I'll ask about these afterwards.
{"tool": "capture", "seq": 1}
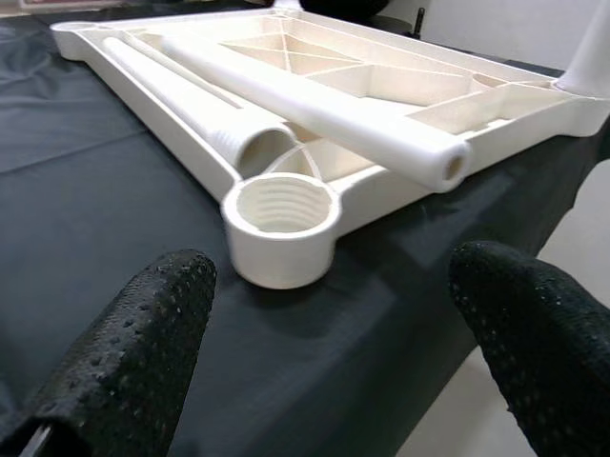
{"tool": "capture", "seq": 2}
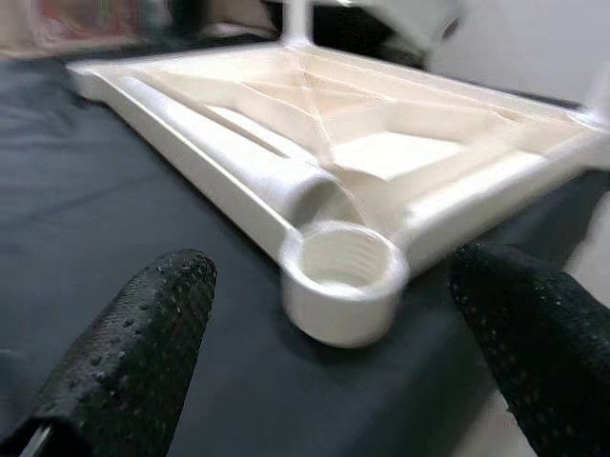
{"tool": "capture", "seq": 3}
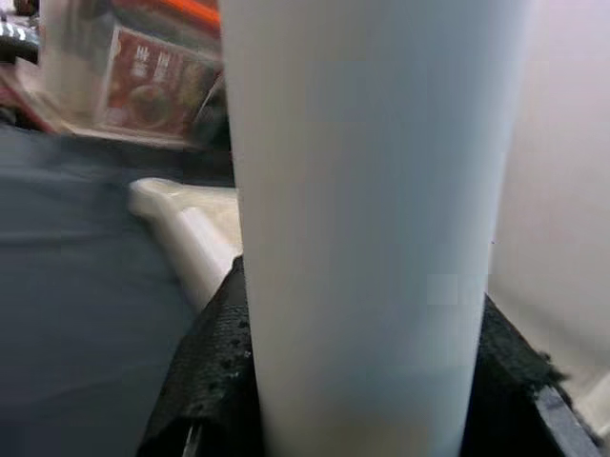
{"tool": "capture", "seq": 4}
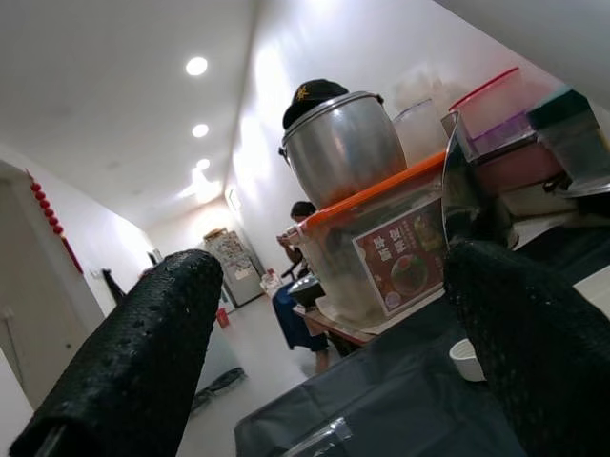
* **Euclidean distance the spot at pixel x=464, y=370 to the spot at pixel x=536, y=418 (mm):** 530
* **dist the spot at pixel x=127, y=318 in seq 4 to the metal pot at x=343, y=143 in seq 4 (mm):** 970
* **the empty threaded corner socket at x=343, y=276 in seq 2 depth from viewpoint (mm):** 216
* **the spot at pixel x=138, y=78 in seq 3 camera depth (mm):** 801
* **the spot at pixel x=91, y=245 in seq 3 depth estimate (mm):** 439
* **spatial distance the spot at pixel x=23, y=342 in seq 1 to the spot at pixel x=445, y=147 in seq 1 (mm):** 214
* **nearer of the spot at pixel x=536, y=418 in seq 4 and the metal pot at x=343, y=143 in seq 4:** spot at pixel x=536, y=418 in seq 4
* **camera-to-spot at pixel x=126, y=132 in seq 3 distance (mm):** 832
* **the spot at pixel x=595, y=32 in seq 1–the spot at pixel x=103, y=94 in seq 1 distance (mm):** 504
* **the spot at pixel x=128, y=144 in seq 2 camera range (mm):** 406
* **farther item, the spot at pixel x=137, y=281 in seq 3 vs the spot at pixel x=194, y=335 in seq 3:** spot at pixel x=137, y=281 in seq 3
